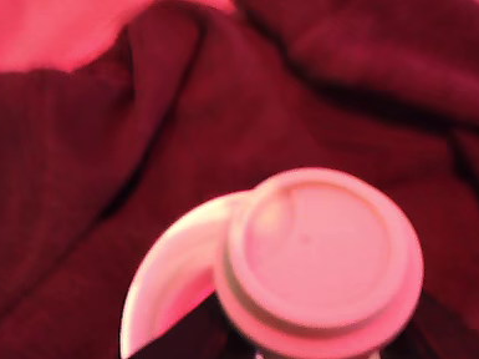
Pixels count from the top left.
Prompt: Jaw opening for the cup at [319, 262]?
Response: 3.5 cm

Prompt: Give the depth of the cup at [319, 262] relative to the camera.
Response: 9.7 cm

